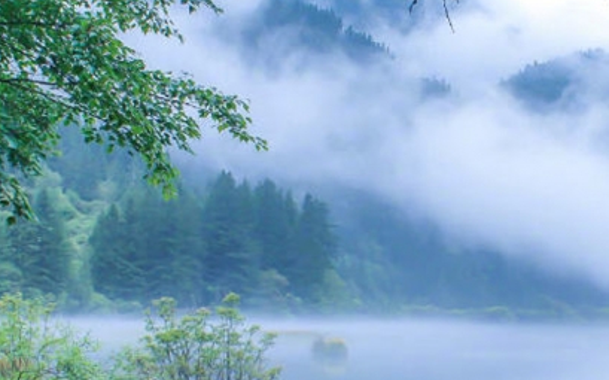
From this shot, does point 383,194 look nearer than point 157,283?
No

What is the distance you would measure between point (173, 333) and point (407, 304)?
47.7 meters

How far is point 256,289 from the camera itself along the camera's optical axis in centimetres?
3905

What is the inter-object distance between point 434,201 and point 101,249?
133 ft

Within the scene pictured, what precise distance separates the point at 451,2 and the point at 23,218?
350cm

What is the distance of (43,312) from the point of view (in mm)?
11525

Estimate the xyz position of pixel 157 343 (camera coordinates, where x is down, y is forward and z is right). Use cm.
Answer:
(250, 1243, -233)

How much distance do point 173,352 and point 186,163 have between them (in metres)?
46.7

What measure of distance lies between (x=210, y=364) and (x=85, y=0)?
26.0 feet

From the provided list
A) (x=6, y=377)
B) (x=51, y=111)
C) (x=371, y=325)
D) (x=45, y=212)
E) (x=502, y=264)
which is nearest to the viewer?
(x=51, y=111)

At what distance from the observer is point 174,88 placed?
256 inches

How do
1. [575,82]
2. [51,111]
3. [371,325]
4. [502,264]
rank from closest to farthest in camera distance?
1. [51,111]
2. [371,325]
3. [502,264]
4. [575,82]

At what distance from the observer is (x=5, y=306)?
37.7 feet

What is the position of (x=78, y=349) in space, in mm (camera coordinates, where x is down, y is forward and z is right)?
(1773, 8573, -2455)

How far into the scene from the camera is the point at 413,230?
63.4 m

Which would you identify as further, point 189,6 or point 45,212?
point 45,212

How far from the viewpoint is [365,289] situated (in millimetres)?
54903

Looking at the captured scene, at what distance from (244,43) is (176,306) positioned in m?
69.2

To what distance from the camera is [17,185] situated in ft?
14.6

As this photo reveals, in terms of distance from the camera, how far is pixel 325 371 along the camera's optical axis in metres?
39.9

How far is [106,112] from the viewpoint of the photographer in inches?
222

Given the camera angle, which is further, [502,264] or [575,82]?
[575,82]

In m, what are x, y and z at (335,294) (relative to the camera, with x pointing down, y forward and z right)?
(6.38, 45.62, 2.02)
